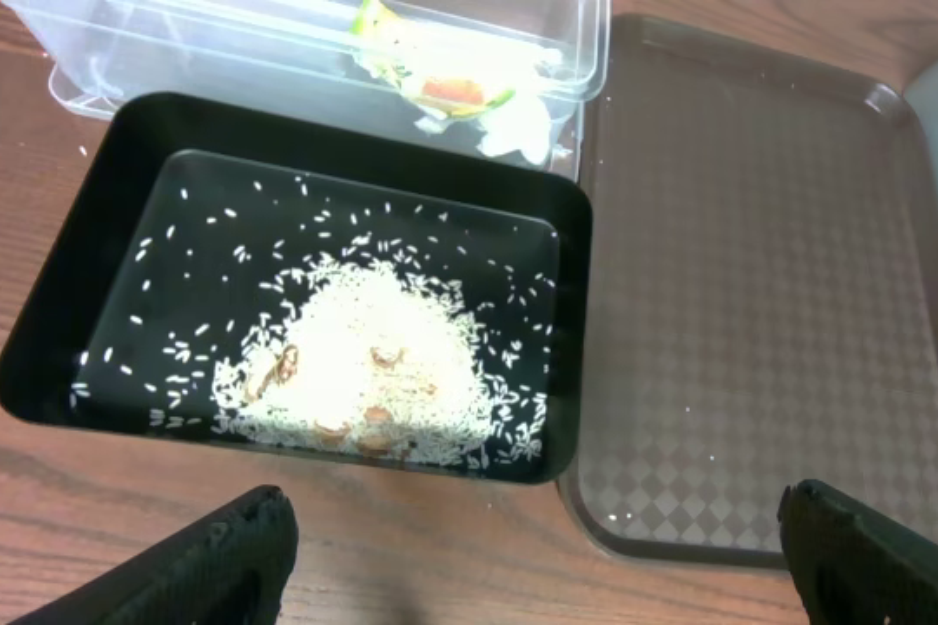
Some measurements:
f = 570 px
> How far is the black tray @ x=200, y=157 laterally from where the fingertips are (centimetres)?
20.5 centimetres left, roughly.
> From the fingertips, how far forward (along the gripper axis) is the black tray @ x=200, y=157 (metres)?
0.279 metres more.
